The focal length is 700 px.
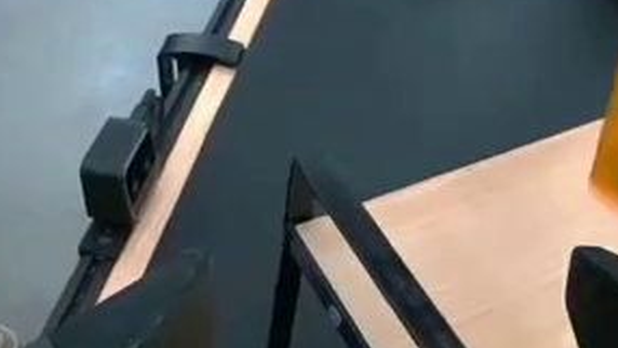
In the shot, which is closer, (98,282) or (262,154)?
(98,282)

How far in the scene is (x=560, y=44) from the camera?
591 millimetres

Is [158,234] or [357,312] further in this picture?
[158,234]

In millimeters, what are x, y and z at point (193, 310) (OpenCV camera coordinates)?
(-15, 18, 92)

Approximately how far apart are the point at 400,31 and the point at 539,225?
0.355 metres

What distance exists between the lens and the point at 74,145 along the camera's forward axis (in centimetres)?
161.2

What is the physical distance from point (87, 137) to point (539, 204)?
1.501m

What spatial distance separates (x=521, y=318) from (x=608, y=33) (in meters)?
0.467

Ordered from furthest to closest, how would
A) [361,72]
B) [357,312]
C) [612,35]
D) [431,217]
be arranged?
[612,35], [361,72], [431,217], [357,312]

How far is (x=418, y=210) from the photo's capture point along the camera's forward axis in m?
0.252

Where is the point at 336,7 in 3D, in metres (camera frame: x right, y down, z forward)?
(0.023, -0.142, 0.593)

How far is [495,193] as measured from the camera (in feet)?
0.862

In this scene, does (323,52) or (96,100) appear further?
(96,100)

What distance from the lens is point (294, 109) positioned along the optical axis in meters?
0.499

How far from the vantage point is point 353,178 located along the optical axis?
18.13 inches

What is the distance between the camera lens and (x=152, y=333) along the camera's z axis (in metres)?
0.079

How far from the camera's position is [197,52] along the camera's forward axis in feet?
1.725

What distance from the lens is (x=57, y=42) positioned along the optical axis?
73.56 inches

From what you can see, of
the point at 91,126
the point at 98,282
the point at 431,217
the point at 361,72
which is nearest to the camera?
the point at 431,217

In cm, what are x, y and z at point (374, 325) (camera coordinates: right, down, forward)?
(2.0, 4.7, 21.7)

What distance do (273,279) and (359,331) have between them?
0.187 metres

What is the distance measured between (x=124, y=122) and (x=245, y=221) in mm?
93

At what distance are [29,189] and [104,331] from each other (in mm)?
1547
